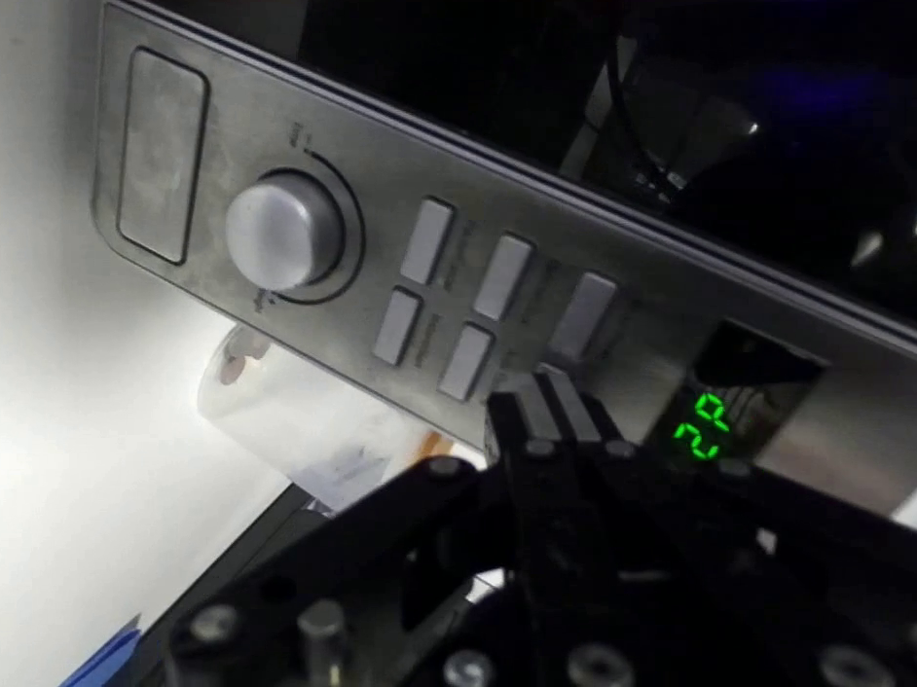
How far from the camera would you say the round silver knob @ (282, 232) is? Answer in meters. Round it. Approx. 0.20 m
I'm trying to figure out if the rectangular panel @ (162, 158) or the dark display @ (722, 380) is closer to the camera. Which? The dark display
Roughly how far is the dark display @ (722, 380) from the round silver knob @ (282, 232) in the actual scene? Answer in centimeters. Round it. Approx. 12 cm
